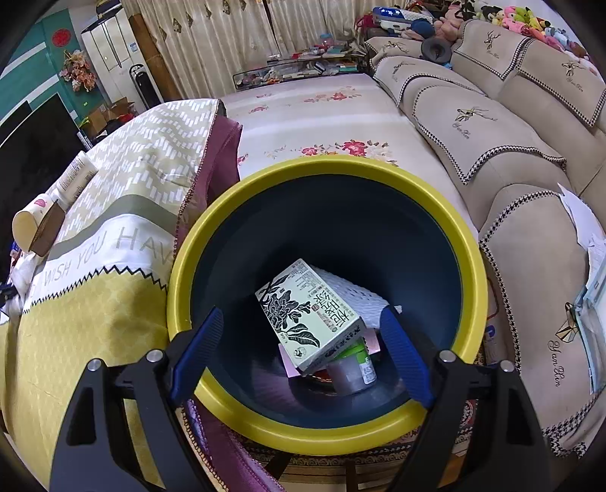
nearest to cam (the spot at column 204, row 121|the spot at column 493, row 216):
spot at column 204, row 121
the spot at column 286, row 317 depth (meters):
0.22
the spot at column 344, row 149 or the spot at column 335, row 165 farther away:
spot at column 344, row 149
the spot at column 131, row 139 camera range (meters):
0.22
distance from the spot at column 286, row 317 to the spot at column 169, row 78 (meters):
2.90
